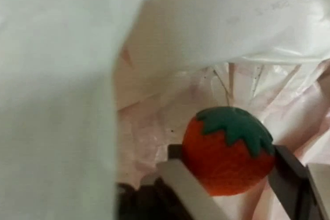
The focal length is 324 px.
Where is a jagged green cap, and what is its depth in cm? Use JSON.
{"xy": [236, 124], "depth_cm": 15.0}
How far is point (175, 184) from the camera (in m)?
0.120
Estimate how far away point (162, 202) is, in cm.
11.3
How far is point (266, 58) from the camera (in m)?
0.177
